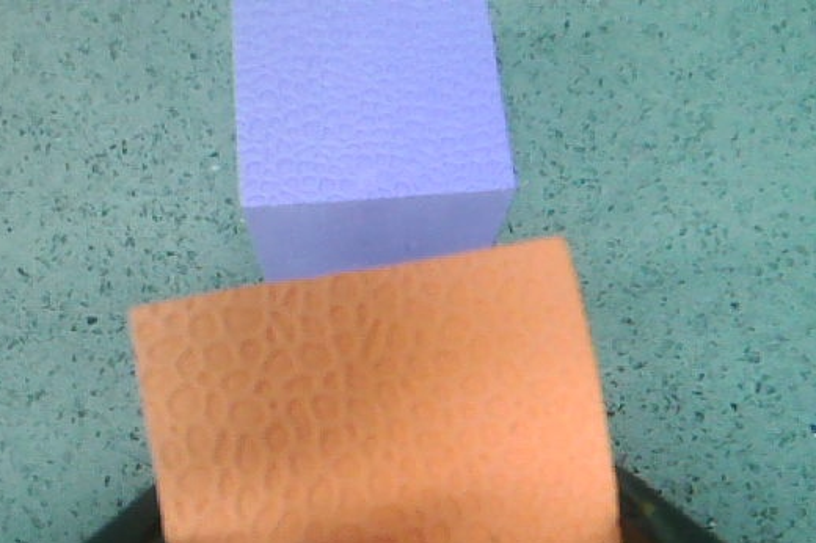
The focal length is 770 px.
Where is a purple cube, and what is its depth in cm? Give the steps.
Position in the image: (375, 163)
Edge pixels: (238, 141), (503, 119)
Span in pixels = √((503 - 238)² + (141 - 119)²) = 266 px
Real span ≈ 5.9 cm
Distance = focal length × real span / span in pixels = 770 × 5.9 / 266 = 17.1 cm
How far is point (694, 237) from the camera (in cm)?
23.1
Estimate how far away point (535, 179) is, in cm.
23.5
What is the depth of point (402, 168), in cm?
16.7
